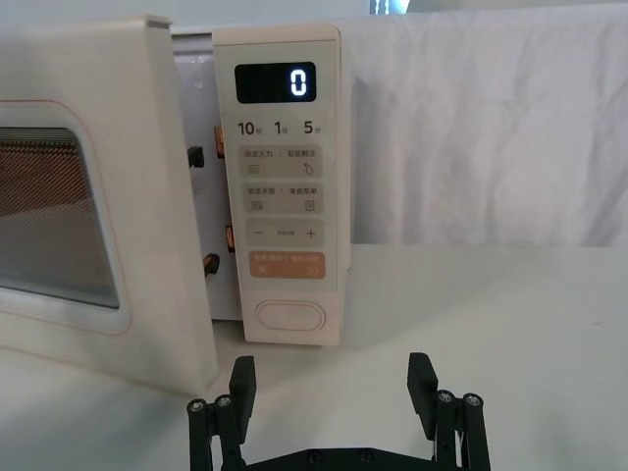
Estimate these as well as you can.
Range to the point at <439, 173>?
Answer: It's about 587 mm away.
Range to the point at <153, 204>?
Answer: It's about 192 mm away.
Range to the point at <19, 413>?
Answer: It's about 280 mm away.
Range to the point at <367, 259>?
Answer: It's about 498 mm away.
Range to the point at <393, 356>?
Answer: It's about 330 mm away.
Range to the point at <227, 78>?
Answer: It's about 250 mm away.
